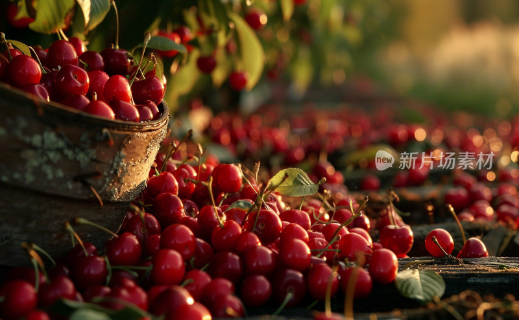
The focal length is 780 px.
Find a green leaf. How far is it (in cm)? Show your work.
Location: (249, 50)
Endpoints: (236, 13), (257, 82)
Apparent span = √((257 - 236)² + (82 - 13)²) = 72 px
Actual span ≈ 7.0 cm
Depth = focal length · actual span / apparent span = 780 · 7.0 / 72 = 75.8 cm
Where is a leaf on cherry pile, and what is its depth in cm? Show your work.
Location: (420, 284)
Endpoints: (394, 280), (444, 288)
Apparent span = √((444 - 394)² + (288 - 280)²) = 51 px
Actual span ≈ 2.9 cm
Depth = focal length · actual span / apparent span = 780 · 2.9 / 51 = 44.4 cm
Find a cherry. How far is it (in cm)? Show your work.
Location: (264, 225)
Endpoints: (248, 217), (280, 232)
Apparent span = √((280 - 248)² + (232 - 217)²) = 35 px
Actual span ≈ 2.2 cm
Depth = focal length · actual span / apparent span = 780 · 2.2 / 35 = 49.0 cm
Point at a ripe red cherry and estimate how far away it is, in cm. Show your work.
Location: (383, 266)
Endpoints: (383, 248), (383, 284)
Apparent span = 284 - 248 = 36 px
Actual span ≈ 2.1 cm
Depth = focal length · actual span / apparent span = 780 · 2.1 / 36 = 45.5 cm
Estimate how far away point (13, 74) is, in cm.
44.5
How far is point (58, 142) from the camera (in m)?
0.41
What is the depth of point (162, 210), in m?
0.48
